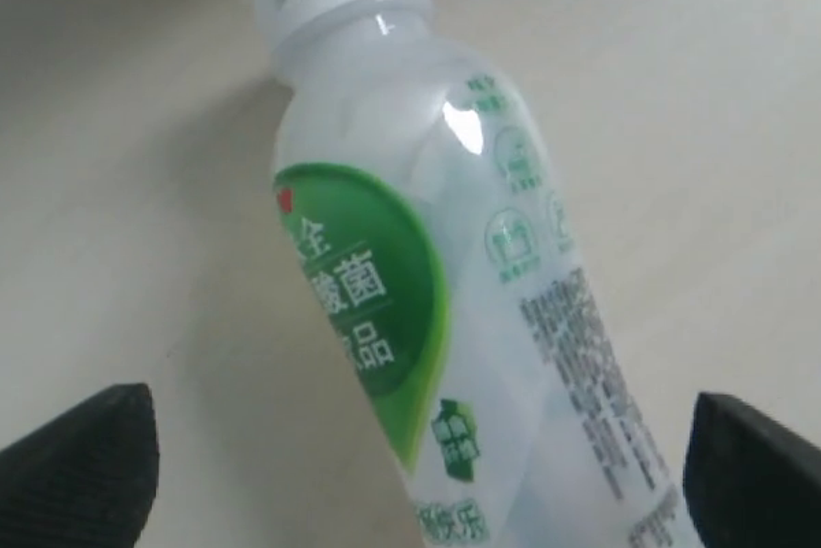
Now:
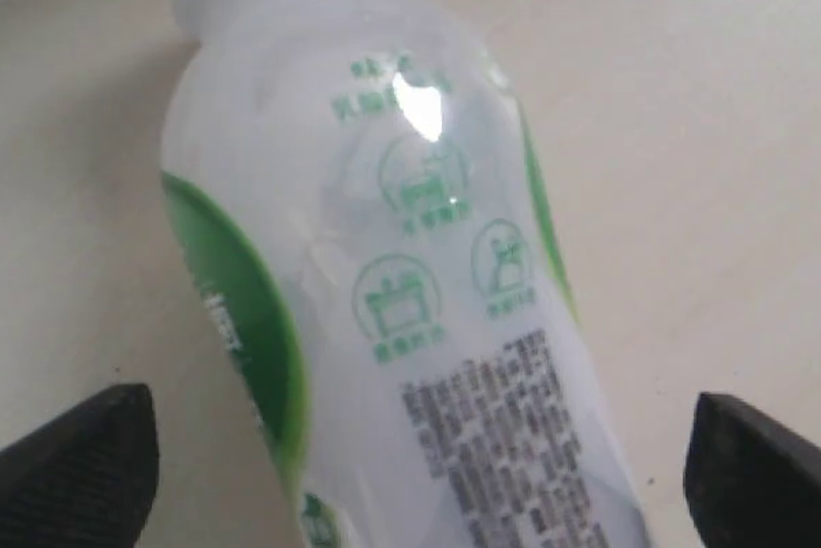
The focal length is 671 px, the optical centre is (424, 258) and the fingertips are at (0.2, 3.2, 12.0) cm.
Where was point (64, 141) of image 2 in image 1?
[150, 164]
